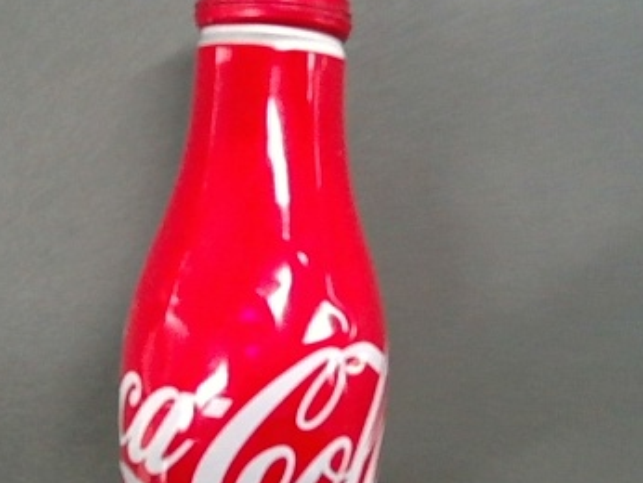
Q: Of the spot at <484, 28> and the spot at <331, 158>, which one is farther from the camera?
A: The spot at <484, 28>.
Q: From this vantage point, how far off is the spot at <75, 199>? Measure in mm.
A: 180 mm.
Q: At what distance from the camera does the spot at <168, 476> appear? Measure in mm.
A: 119 mm.
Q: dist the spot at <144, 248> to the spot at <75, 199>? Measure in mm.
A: 21 mm.
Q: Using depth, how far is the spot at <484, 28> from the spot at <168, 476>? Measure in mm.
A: 138 mm.
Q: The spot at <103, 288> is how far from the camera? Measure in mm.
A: 183 mm.
